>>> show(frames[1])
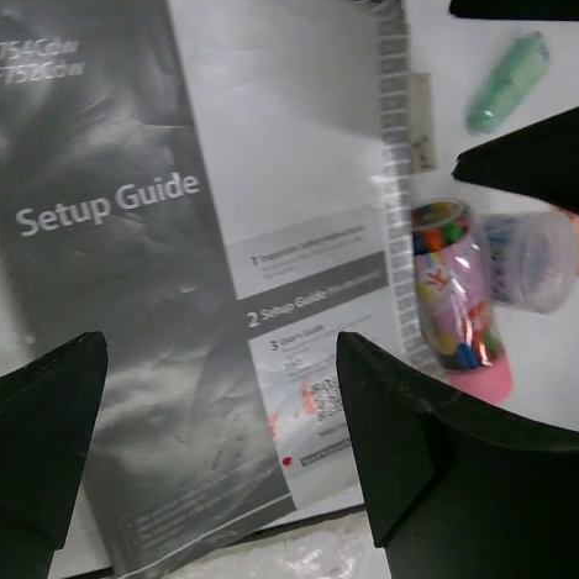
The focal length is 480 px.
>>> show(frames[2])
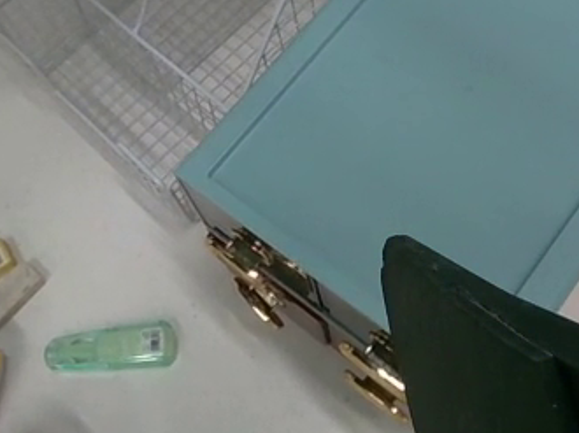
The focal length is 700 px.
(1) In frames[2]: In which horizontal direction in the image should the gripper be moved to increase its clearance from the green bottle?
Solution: Right
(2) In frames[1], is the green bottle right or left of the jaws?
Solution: Right
